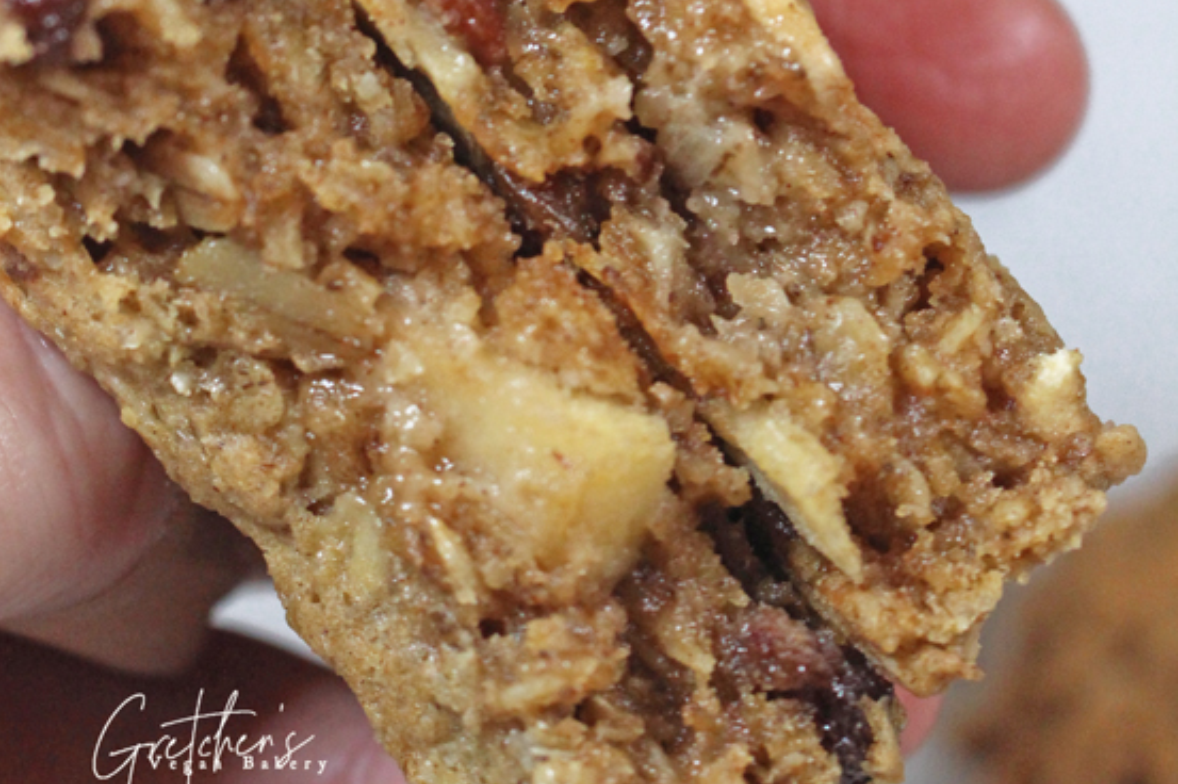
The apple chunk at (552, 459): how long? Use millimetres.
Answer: My estimate is 14mm.
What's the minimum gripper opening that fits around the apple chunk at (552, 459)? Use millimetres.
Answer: Approximately 8mm.
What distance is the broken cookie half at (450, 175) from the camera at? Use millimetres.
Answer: I'd say 152mm.
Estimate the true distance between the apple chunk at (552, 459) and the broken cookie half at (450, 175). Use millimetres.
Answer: About 16mm apart.
